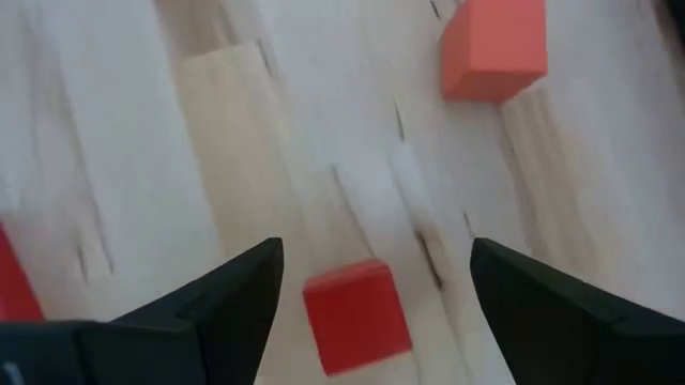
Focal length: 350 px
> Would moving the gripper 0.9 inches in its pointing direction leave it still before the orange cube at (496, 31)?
yep
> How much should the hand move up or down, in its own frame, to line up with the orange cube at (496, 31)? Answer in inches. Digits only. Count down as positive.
-2.6
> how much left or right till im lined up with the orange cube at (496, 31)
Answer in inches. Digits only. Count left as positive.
-1.7
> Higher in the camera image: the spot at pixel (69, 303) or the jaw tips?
the jaw tips
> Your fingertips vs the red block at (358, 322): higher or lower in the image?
higher
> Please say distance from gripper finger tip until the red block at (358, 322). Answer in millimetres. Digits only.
27
